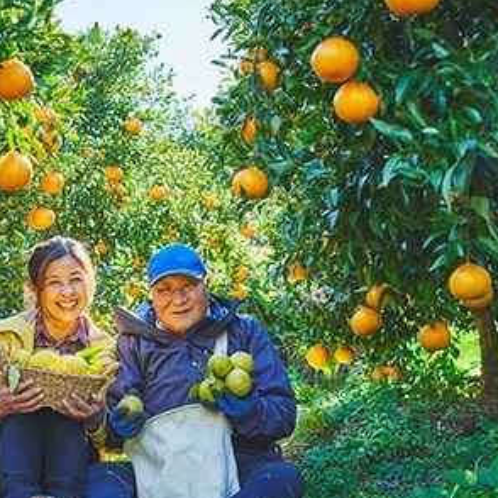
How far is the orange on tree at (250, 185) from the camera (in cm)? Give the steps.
Endpoints: (231, 184), (270, 184)
True size ≈ 16.0 cm
Size in pixels = 270 − 231 = 39 px
Focal length ≈ 1010 px
Distance = focal length × true size / size in pixels = 1010 × 16.0 / 39 = 414.4 cm
